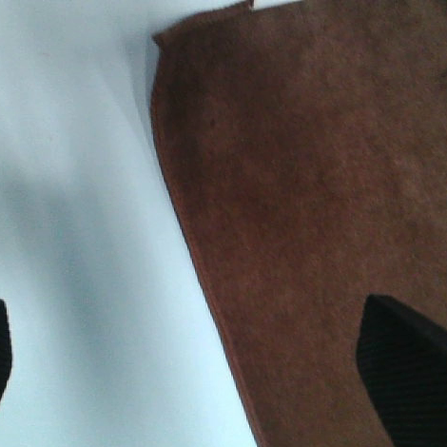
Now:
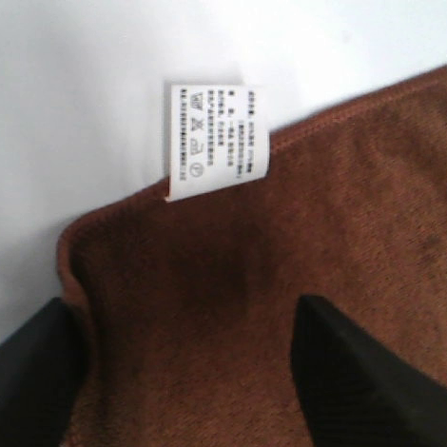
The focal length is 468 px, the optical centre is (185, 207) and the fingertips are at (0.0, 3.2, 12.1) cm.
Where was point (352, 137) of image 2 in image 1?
out of view
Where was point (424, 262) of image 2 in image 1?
[441, 87]
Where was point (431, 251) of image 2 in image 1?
out of view
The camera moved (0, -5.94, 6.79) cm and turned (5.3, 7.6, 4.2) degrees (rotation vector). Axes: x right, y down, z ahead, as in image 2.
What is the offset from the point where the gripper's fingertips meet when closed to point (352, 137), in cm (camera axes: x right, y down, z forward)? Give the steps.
Match in image 1: out of view, so can't triangulate
Depth by eye ≈ 15.0 cm
Right of the camera = (x − centre x) × depth / focal length = (352 − 185) × 15.0 / 468 = 5.4 cm
Down from the camera = (y − centre y) × depth / focal length = (137 − 207) × 15.0 / 468 = -2.2 cm
Offset = (right, down, depth) − fingertips = (5.4, -2.2, 15.0) − (0.0, 3.2, 12.1) = (5.4, -5.4, 2.9) cm
Is that point where the fingertips would close? no
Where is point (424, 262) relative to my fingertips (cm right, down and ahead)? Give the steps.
Match in image 1: (441, 87)
Lens distortion: small
Without the rotation = (441, 87) rotated by (-5.3, -7.6, -4.2) degrees = (354, 123)
Shift in y = 123 − 262 = -139 px
Pixels from centre = 123 − 207 = -84 px
Depth = (focal length × move down − pixels from centre × move ahead) / shift = (468 × (-5.94) − (-84) × 6.79) / (-139) = (-2779.92 − (-570.36)) / (-139) = -2209.56 / (-139) = 15.9 cm
Right of the camera = (x − centre x) × depth / focal length = (424 − 185) × 15.9 / 468 = 8.1 cm
Down from the camera = (y − centre y) × depth / focal length = (262 − 207) × 15.9 / 468 = 1.9 cm
Offset = (right, down, depth) − fingertips = (8.1, 1.9, 15.9) − (0.0, 3.2, 12.1) = (8.1, -1.3, 3.8) cm
Is that point where the fingertips would close? no
